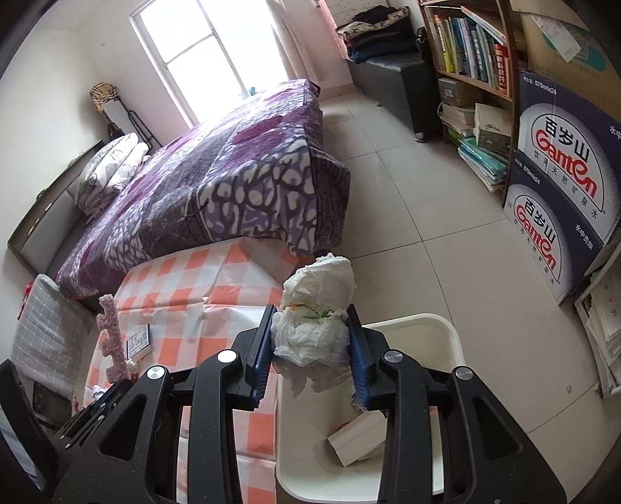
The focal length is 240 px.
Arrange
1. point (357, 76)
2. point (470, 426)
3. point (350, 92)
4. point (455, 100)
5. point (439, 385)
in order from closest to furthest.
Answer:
1. point (470, 426)
2. point (439, 385)
3. point (455, 100)
4. point (357, 76)
5. point (350, 92)

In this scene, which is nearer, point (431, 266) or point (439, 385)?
point (439, 385)

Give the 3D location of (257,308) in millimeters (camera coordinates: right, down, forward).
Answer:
(-86, 90, 378)

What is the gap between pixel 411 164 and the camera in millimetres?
903

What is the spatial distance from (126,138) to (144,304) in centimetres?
190.5

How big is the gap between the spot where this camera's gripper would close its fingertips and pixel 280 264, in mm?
426

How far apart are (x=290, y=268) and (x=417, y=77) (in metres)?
0.910

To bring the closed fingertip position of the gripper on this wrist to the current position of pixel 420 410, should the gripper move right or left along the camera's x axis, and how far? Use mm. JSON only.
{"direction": "right", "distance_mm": 29}

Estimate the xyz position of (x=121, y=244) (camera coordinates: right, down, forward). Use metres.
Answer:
(-0.643, -0.032, 0.626)

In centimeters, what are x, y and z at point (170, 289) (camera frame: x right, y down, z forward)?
(-30.9, 8.0, 45.9)

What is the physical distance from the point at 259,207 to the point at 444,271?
0.493m

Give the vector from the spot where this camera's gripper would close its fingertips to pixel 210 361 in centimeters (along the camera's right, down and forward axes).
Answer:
(-3.6, 0.1, -5.7)

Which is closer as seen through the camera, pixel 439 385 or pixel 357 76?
pixel 439 385

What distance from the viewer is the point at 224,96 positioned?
2.071 metres

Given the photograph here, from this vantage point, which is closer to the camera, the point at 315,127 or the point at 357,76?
the point at 315,127

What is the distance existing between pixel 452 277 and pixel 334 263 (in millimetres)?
572

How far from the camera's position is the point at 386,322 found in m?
0.277

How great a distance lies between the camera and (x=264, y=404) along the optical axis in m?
0.253

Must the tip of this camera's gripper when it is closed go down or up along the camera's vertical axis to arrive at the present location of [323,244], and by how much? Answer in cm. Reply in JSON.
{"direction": "up", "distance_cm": 5.7}

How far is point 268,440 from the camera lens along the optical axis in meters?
0.220

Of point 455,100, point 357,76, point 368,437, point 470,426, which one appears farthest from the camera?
point 357,76

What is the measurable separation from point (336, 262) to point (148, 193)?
967mm

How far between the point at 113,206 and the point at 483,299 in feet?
6.238

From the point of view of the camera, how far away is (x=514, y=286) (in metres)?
0.450

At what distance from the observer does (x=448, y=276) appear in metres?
0.552

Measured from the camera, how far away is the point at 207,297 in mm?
410

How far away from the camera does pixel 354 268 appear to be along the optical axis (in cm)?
67.6
